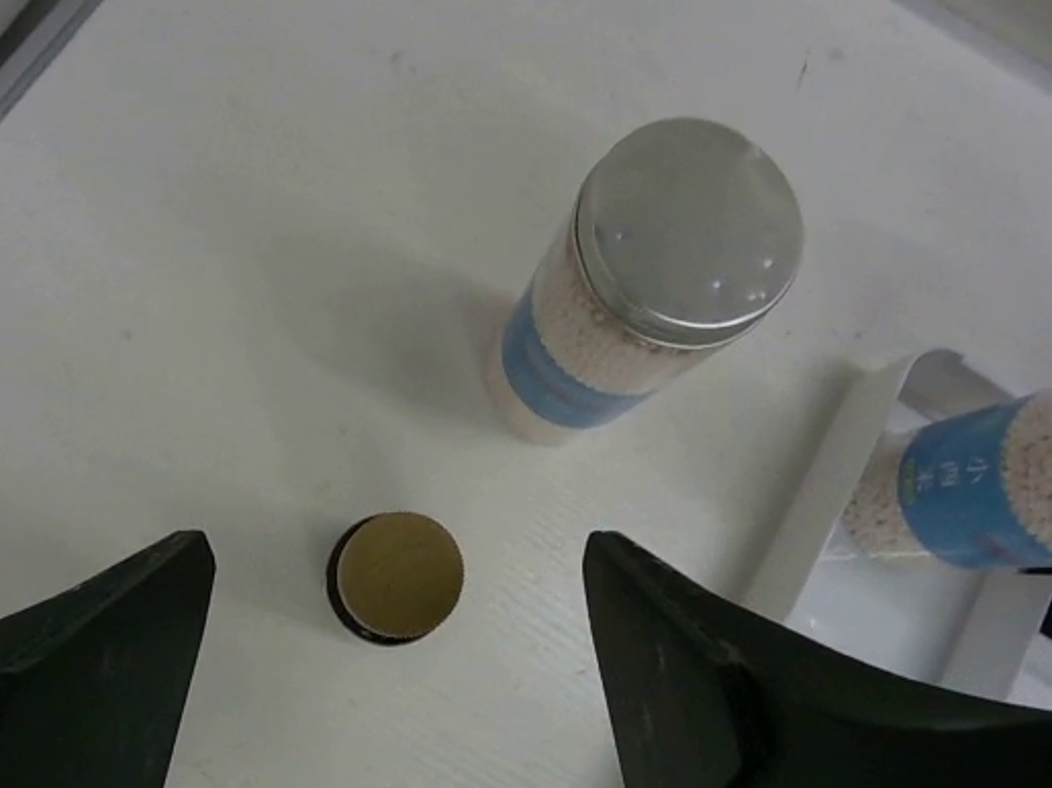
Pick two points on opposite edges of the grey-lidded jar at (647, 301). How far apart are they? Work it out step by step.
Actual size ≈ 5.5 cm
Opposite edges: (578, 198), (689, 364)
Size in the image = √((689 - 578)² + (364 - 198)²) = 200 px
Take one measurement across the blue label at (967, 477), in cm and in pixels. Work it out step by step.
Actual size ≈ 5.5 cm
Opposite edges: (953, 418), (990, 567)
Size in the image = √((990 - 953)² + (567 - 418)²) = 154 px
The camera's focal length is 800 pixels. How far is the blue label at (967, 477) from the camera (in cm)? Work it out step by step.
Distance = focal length × actual size / size in the image = 800 × 5.5 / 154 = 28.6 cm
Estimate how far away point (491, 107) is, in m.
0.368
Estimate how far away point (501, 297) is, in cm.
35.2
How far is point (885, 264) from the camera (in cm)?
37.2
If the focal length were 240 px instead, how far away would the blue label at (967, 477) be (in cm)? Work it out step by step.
Distance = focal length × actual size / size in the image = 240 × 5.5 / 154 = 8.6 cm
